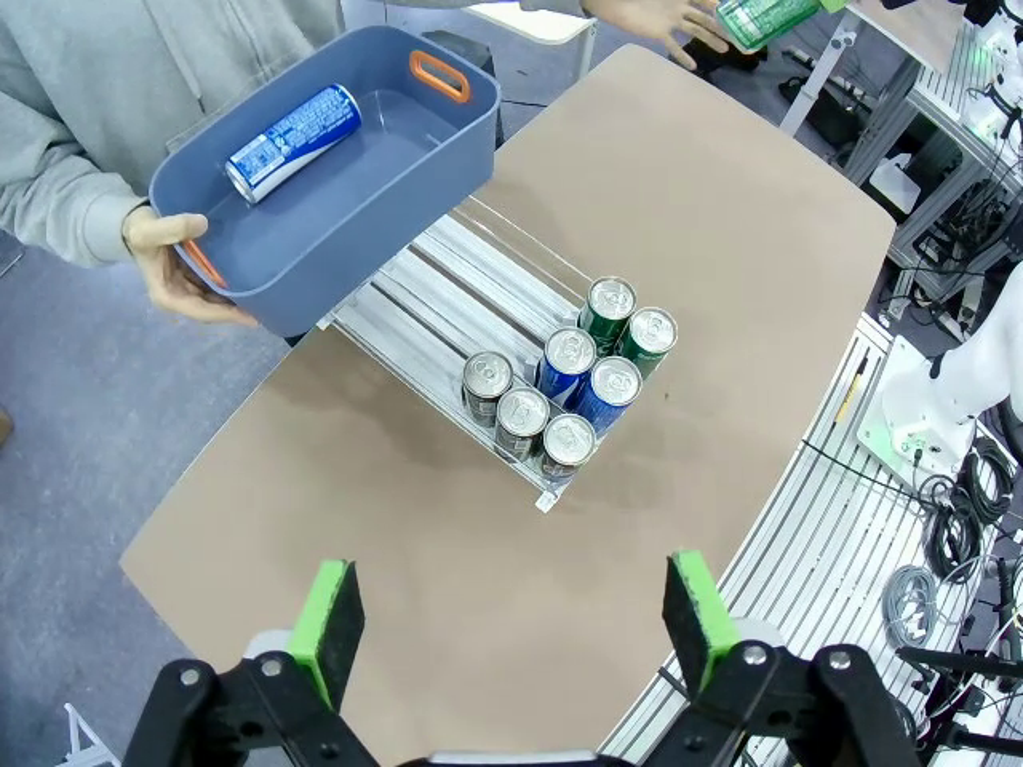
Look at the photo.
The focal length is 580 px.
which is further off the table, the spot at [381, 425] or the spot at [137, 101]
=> The spot at [137, 101]
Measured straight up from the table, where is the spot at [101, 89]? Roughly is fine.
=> 33 centimeters
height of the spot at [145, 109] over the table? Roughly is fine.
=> 29 centimeters
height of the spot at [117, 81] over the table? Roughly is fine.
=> 33 centimeters
